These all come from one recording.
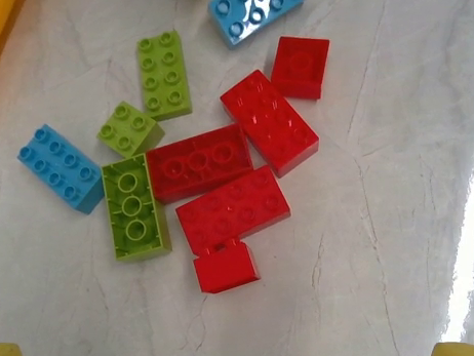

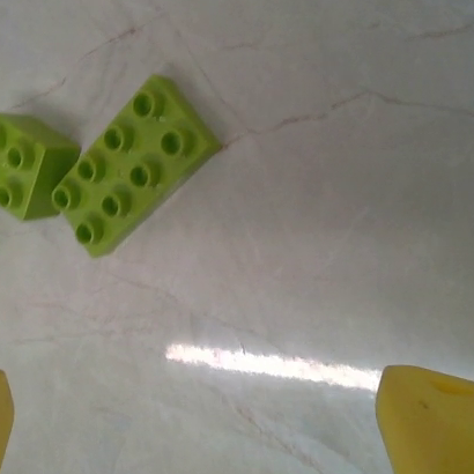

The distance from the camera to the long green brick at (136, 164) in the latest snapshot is 14.9 cm.
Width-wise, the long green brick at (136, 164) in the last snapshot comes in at 3.1 cm.
